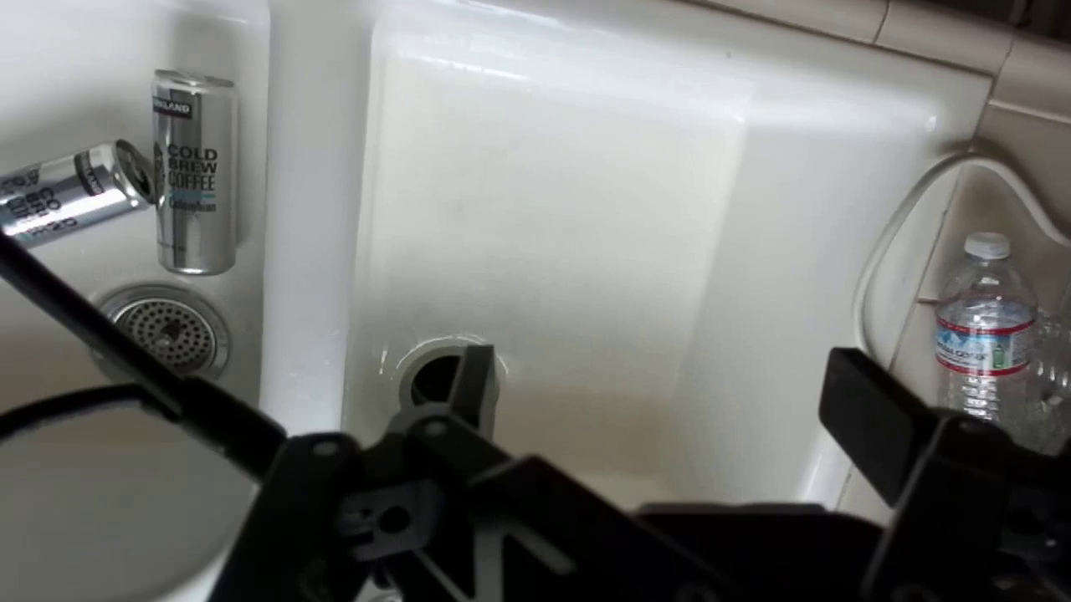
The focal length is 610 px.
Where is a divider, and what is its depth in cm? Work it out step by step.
Position in the image: (310, 209)
Endpoints: (267, 215), (357, 217)
Span in pixels = sqrt((357 - 267)^2 + (217 - 215)^2) = 90 px
Physical span: about 6.0 cm
Distance from the camera = focal length * physical span / span in pixels = 610 * 6.0 / 90 = 40.7 cm
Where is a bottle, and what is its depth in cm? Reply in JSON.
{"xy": [987, 326], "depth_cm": 47.2}
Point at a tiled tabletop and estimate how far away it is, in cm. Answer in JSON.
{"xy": [1037, 138], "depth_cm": 47.2}
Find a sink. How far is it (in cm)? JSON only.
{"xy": [585, 234], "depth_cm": 68.0}
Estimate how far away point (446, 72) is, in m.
0.59
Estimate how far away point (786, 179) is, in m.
0.60
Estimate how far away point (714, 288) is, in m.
0.71
